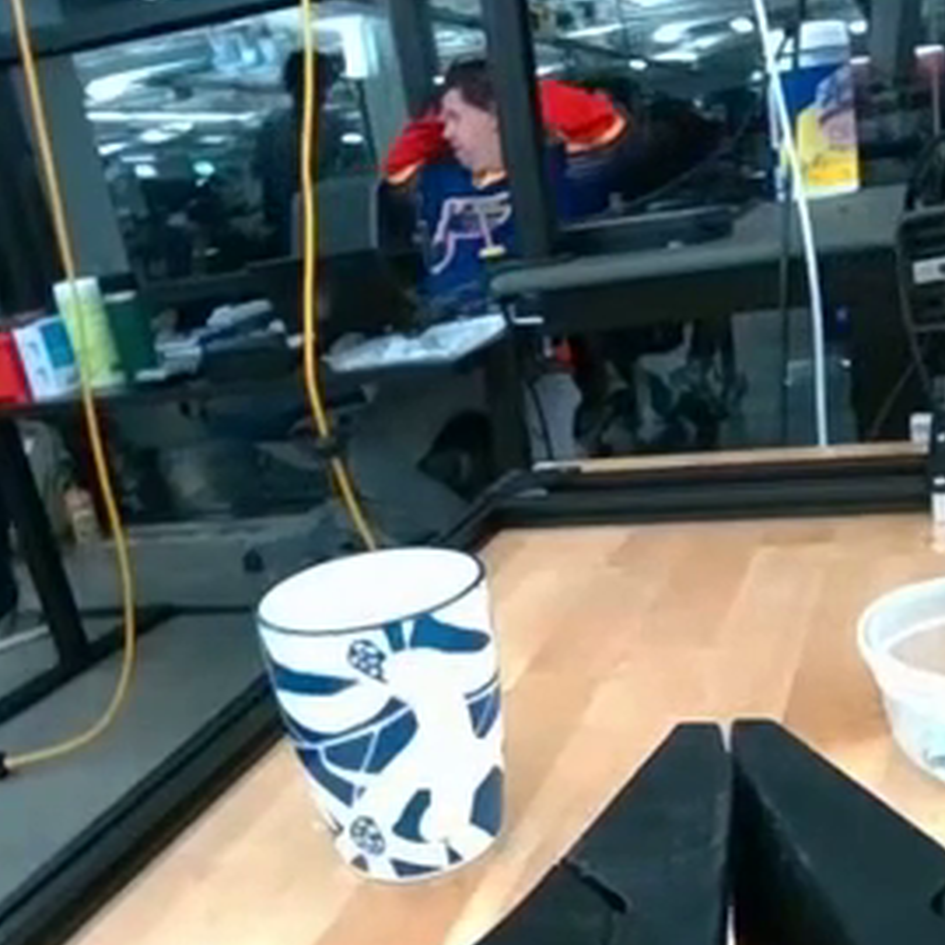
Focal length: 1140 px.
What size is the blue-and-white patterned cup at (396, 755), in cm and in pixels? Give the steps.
True size ≈ 12.7 cm
Endpoints: (363, 553), (417, 878)
Apparent size = √((417 - 363)² + (878 - 553)²) = 329 px
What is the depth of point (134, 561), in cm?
356.5
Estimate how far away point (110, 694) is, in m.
2.93
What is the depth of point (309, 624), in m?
0.39
